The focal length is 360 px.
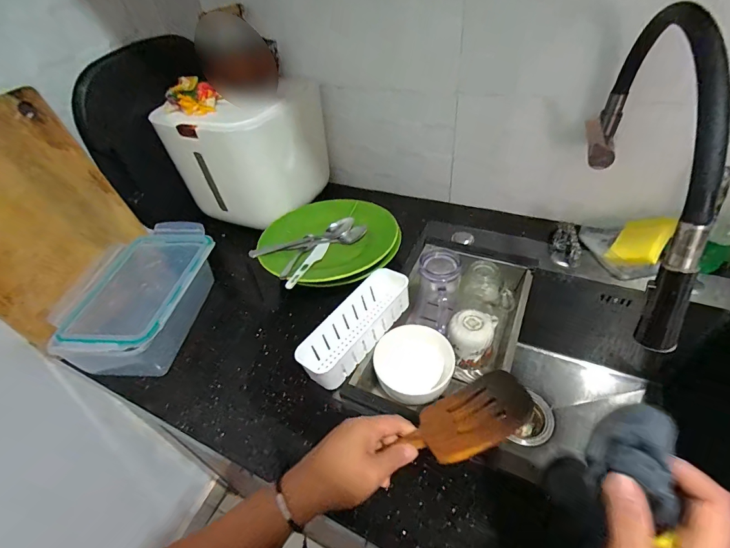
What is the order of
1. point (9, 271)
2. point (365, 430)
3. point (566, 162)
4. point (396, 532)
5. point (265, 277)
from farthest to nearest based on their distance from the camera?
point (265, 277) > point (566, 162) > point (9, 271) > point (396, 532) > point (365, 430)

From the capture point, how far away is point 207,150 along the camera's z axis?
63.0 centimetres

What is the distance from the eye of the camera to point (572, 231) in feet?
2.095

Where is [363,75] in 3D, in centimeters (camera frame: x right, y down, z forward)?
(-0.3, -38.4, 70.3)

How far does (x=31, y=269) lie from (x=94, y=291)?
3.56 inches

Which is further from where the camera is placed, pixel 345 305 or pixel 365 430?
pixel 345 305

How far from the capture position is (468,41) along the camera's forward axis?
0.587m

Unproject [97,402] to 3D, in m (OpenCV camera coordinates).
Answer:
(-0.541, 0.261, 0.734)

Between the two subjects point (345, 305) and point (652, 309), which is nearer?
point (652, 309)

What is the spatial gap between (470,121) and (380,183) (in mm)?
239

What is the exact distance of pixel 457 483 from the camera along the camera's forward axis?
0.414 m

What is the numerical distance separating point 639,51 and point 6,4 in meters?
0.803

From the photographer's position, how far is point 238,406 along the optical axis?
51.3 centimetres

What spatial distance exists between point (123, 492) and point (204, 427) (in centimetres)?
56.0

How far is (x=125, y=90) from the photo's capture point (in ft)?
2.057

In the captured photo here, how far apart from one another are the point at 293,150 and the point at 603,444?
2.084 ft

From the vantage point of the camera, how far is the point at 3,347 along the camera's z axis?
1.763 ft

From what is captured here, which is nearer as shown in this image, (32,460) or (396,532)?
(396,532)

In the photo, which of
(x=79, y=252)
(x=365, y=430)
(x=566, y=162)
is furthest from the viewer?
(x=566, y=162)

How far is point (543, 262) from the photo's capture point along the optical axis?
634mm

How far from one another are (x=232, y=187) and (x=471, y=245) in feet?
1.564

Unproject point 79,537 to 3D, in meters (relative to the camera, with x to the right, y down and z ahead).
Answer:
(-0.609, 0.562, 0.775)

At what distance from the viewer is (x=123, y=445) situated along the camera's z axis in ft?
2.667
